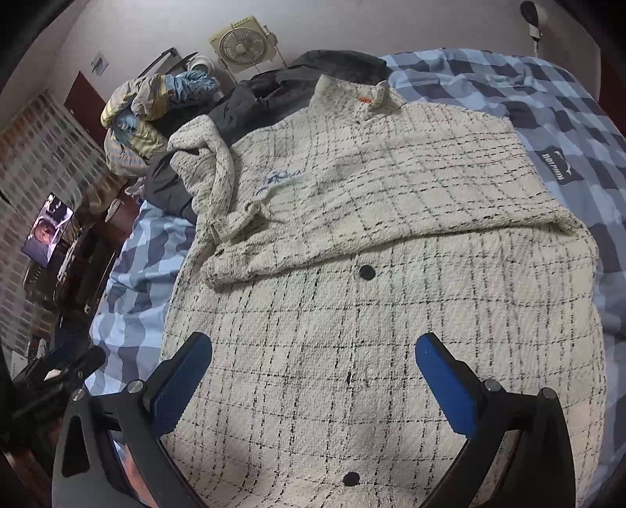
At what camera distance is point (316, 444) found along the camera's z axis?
212mm

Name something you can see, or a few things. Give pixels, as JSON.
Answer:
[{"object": "blue checked bedcover", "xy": [548, 102]}]

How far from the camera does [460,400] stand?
0.067 metres
